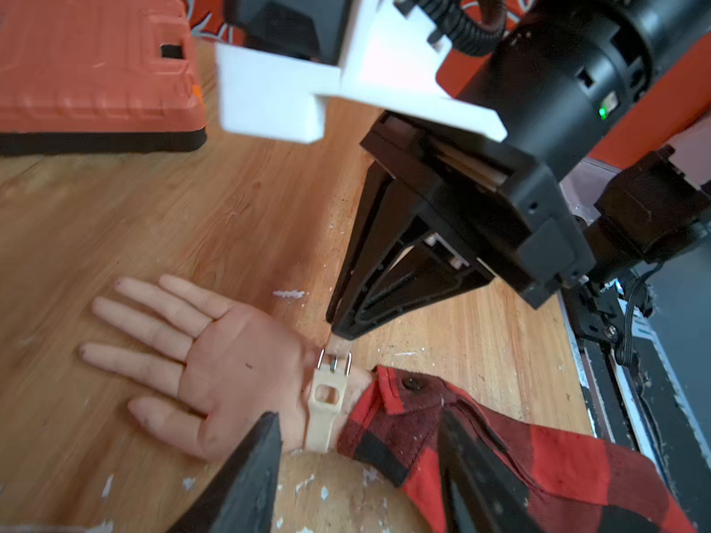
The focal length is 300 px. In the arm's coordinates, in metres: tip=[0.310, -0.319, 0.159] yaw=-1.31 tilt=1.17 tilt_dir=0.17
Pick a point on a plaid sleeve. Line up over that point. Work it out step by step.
Plaid sleeve: at (588, 484)
Going straight down, the gripper lands at: (312, 475)
Gap right in the image ≈ 0.172 m
Gap up in the image ≈ -0.007 m
Image right, in the arm's axes = (cos(yaw), sin(yaw)) = (cos(-1.31), sin(-1.31)) = (0.258, -0.966)
Image up, in the arm's axes = (-sin(yaw), cos(yaw)) = (0.966, 0.258)
Move = gap right × image right + gap up × image up = 0.172 × (0.258, -0.966) + (-0.007) × (0.966, 0.258) = (0.038, -0.168) m
Target = tip + move = (0.310, -0.319) + (0.038, -0.168) = (0.348, -0.487) m
Length of the move = √(0.038² + (-0.168)²) = 0.172 m
Already lined up (within 0.02 m)? 0.172 ≥ 0.02, so no
